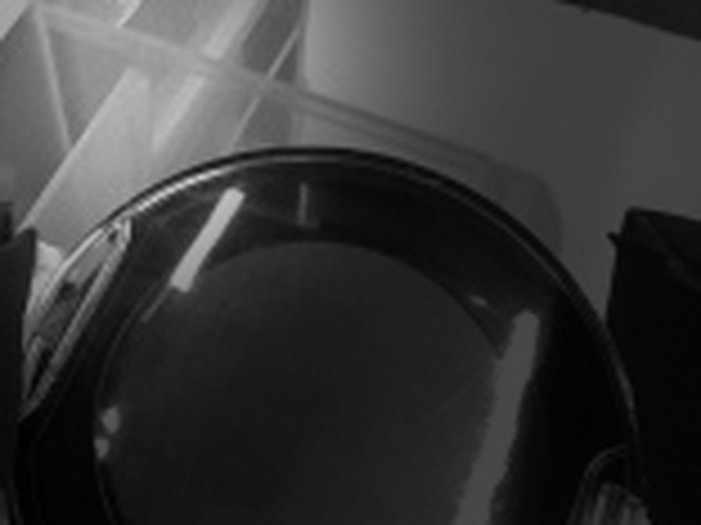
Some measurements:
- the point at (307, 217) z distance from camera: 89 mm
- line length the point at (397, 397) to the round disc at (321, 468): 9 mm
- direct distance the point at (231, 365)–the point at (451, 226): 24 mm
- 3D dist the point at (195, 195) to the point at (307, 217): 10 mm
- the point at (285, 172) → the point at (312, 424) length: 23 mm
